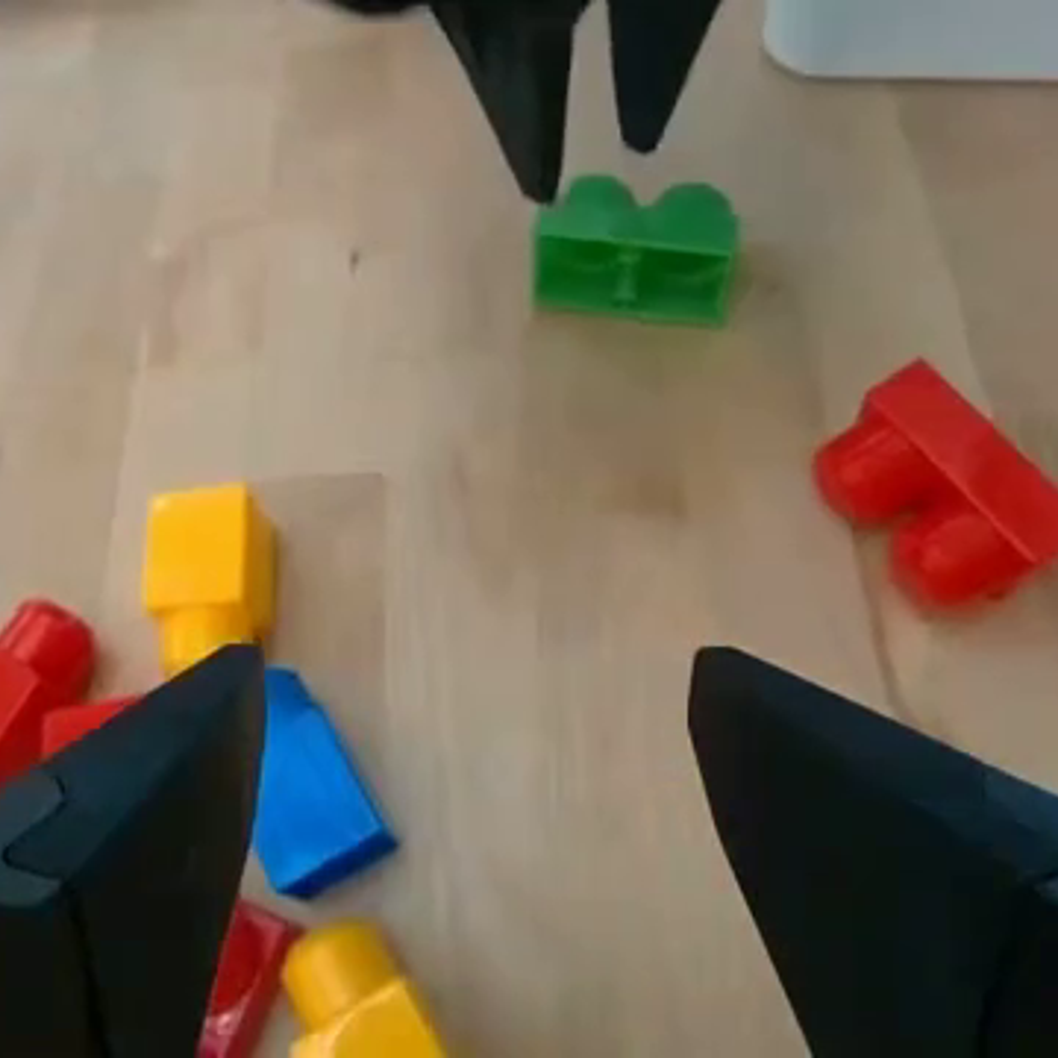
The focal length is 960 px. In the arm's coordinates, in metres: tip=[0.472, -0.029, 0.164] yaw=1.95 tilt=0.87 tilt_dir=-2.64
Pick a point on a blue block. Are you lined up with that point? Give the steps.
Blue block: at (312, 780)
Spot straight below the gripper: (521, 912)
Gap right in the picture ≈ -0.051 m
Gap up in the picture ≈ 0.029 m
Picture right, in the arm's axes = (cos(yaw), sin(yaw)) = (cos(1.95), sin(1.95)) = (-0.370, 0.929)
Picture up, in the arm's axes = (-sin(yaw), cos(yaw)) = (-0.929, -0.370)
Move = gap right · picture right + gap up · picture up = -0.051 · (-0.370, 0.929) + 0.029 · (-0.929, -0.370) = (-0.008, -0.058) m
New position = tip + move = (0.472, -0.029) + (-0.008, -0.058) = (0.464, -0.087) m
Length of the move = √((-0.008)² + (-0.058)²) = 0.059 m
Lined up (within 0.02 m)? 0.059 ≥ 0.02, so no
